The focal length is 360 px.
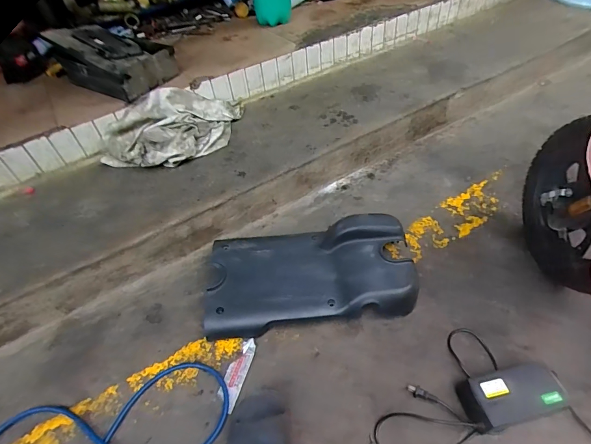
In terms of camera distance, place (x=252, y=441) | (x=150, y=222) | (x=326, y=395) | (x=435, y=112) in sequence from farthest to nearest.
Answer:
(x=435, y=112) > (x=150, y=222) > (x=326, y=395) > (x=252, y=441)

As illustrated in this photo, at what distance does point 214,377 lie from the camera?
29.65 inches

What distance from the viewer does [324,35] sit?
3.911ft

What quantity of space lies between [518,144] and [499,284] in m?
0.55

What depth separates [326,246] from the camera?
87.8 cm

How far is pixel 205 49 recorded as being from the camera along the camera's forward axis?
1.18m

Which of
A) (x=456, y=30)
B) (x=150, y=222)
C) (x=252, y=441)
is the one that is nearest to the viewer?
(x=252, y=441)

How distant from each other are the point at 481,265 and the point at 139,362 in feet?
2.72

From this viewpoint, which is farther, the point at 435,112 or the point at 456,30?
the point at 456,30

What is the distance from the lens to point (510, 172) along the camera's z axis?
1.09 meters

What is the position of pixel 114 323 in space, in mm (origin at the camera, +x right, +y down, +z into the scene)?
(-421, 235, 839)

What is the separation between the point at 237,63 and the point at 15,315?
34.02 inches

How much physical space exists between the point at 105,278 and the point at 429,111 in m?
1.04

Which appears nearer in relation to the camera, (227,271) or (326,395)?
(326,395)

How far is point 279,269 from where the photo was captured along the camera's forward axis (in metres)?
0.87

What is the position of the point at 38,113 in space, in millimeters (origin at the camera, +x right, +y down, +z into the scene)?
(-665, -280, 933)

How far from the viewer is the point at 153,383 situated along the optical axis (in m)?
0.75

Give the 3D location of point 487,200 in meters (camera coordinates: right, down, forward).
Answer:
(0.547, -0.062, 1.028)

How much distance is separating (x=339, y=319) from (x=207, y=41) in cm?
99.5

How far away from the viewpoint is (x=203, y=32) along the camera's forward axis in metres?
1.25

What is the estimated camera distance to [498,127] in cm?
122.7

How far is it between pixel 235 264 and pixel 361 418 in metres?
0.43
